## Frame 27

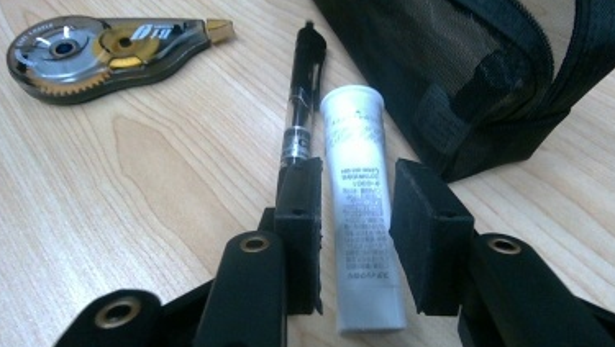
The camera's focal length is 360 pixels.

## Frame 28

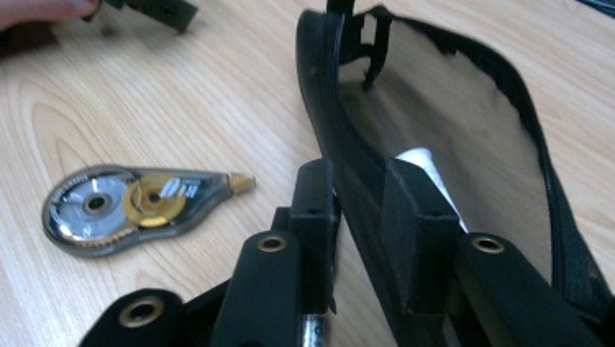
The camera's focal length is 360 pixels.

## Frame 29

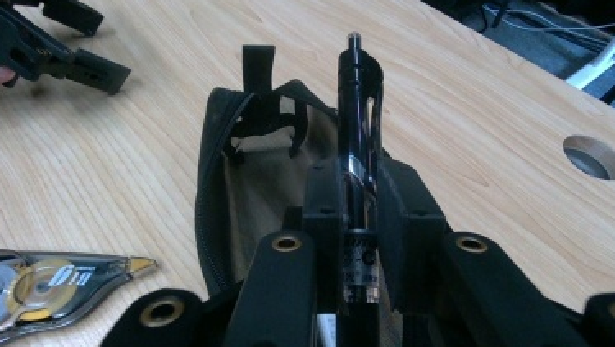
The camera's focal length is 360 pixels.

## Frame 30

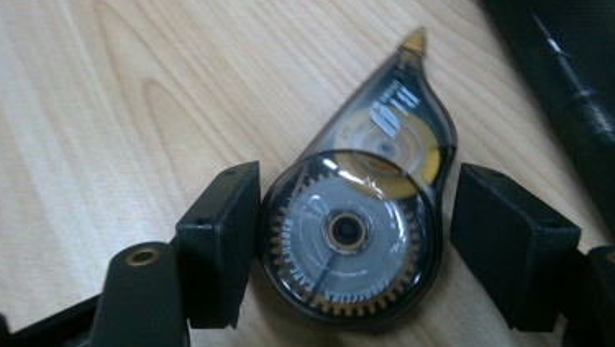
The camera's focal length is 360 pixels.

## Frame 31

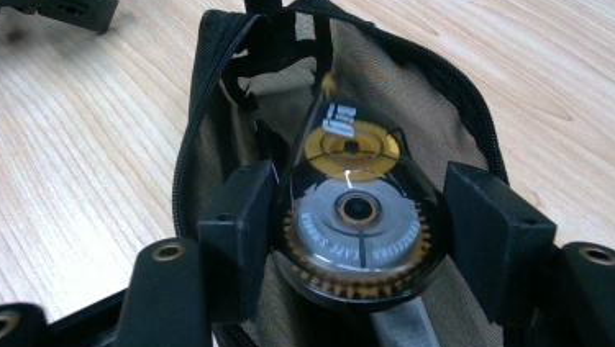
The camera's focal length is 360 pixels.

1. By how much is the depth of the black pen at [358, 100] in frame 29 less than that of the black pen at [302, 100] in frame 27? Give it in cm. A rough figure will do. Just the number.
3
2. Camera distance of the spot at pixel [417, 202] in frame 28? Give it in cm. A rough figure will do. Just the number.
8
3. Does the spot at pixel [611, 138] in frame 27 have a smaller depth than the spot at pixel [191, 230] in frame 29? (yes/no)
Yes.
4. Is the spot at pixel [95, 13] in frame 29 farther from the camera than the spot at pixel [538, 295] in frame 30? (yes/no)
Yes.
